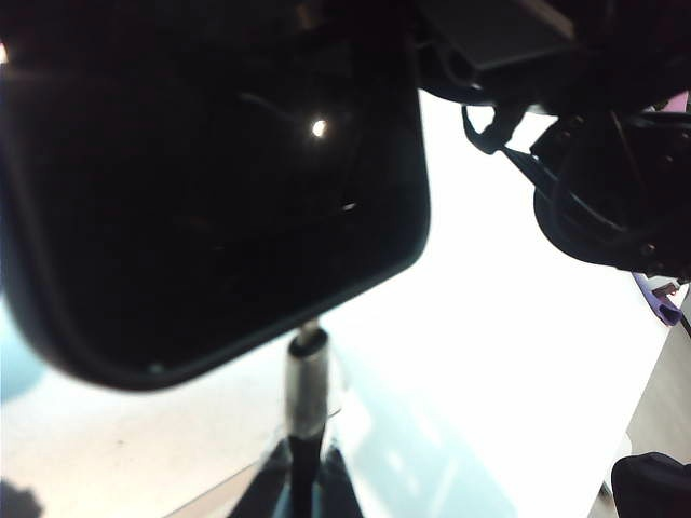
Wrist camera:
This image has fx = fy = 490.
Question: does point (466, 408) sit closer to the lens than point (481, 339) does
Answer: yes

Question: Which is farther out, point (387, 218) or point (552, 147)?
Answer: point (552, 147)

Question: Checking: how far is point (481, 409) from my camera right now?
Answer: 40.9 centimetres

Question: Depth estimate for point (253, 30), please.
Answer: 6.9 centimetres

Question: Let me know the depth of point (520, 70).
Answer: 13.4 centimetres

Question: dist point (387, 218) to point (520, 70)?
Answer: 7.3 centimetres

Question: If I drew a straight line from point (481, 409) to point (552, 147), how long would it be?
Answer: 27.1 centimetres

